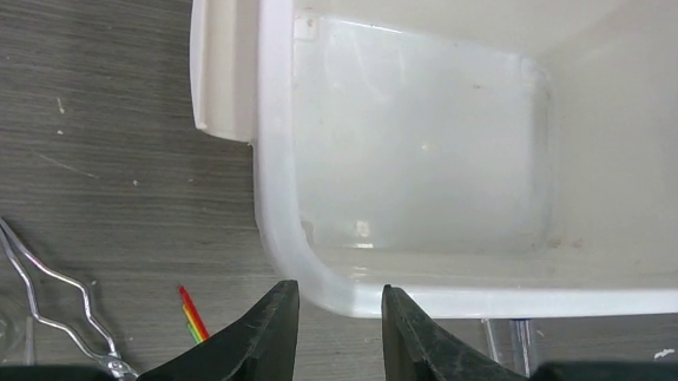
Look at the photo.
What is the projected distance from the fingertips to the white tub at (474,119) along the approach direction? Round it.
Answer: I'd say 26 centimeters.
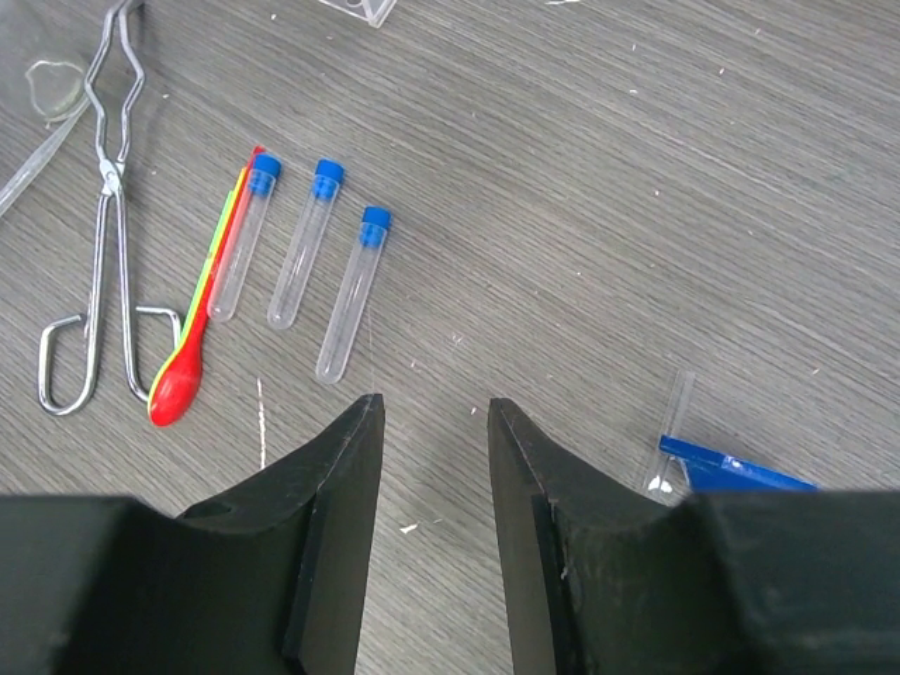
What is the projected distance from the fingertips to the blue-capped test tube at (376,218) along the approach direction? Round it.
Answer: I'd say 13 centimeters.
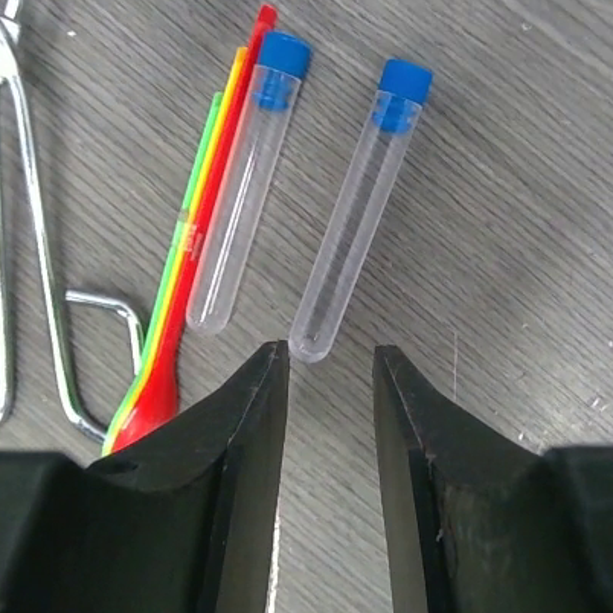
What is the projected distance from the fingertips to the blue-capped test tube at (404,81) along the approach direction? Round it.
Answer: I'd say 6 centimeters.
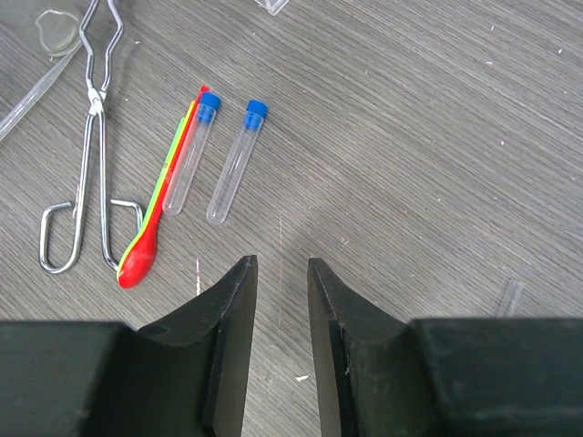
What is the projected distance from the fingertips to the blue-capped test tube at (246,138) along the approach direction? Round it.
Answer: I'd say 11 centimeters.
